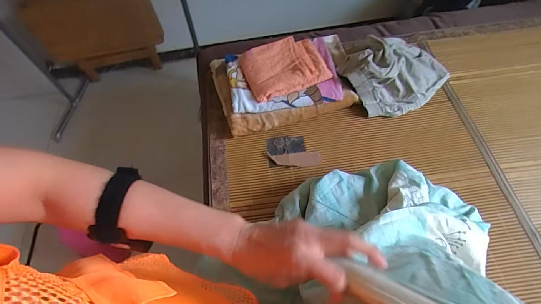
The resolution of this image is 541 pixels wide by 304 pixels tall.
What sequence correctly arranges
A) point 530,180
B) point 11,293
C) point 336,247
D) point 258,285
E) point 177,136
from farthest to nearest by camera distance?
point 177,136 > point 530,180 > point 258,285 > point 336,247 > point 11,293

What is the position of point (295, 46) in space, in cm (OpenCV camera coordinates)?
(7.7, -32.3, 93.8)

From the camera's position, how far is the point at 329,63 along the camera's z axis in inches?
36.62

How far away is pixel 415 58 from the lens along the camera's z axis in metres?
0.939

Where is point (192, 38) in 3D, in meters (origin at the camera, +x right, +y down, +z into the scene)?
(-0.415, -0.608, 1.635)

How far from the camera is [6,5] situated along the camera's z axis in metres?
1.245

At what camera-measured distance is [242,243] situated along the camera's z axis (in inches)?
12.49

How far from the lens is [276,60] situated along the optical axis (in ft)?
3.034

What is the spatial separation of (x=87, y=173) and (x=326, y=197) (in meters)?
0.495

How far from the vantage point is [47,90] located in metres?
1.635

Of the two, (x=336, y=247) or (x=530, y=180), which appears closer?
(x=336, y=247)

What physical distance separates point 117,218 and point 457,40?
3.798 feet

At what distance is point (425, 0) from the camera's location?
1423 mm

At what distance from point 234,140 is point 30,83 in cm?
137.3

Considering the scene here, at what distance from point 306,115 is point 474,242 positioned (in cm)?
51.5

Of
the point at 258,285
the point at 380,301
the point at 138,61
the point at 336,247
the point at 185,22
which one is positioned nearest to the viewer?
the point at 380,301

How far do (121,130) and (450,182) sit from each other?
1.908 metres

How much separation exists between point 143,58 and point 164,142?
0.629 meters

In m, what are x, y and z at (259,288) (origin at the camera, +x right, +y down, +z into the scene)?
(-0.023, 0.288, 0.648)

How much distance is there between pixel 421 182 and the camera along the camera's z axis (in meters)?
0.670

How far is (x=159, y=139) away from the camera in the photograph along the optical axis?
2.094 metres

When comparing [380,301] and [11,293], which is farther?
[380,301]

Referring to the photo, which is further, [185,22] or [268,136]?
[185,22]
